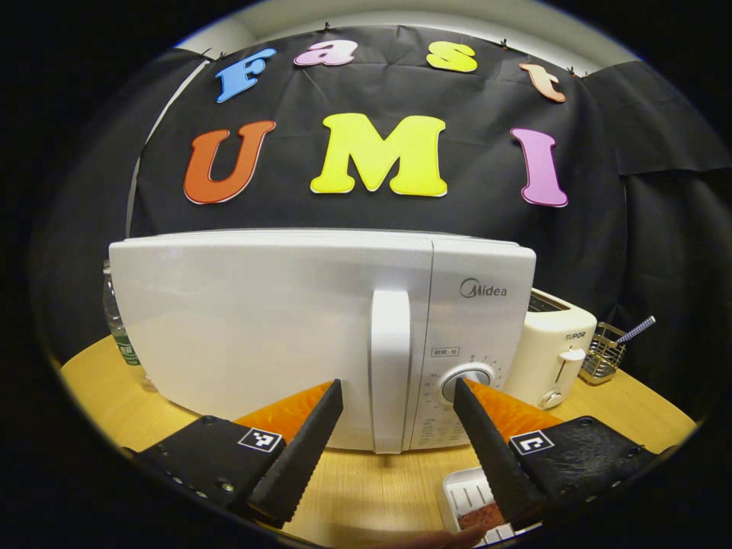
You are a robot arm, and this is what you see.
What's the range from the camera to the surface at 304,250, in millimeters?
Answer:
133 mm
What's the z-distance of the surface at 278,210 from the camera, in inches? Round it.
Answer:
23 in
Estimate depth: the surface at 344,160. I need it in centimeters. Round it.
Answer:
57 cm
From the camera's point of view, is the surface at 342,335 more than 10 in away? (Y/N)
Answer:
N
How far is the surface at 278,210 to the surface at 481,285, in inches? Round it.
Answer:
23 in
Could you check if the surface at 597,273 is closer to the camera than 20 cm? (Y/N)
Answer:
N
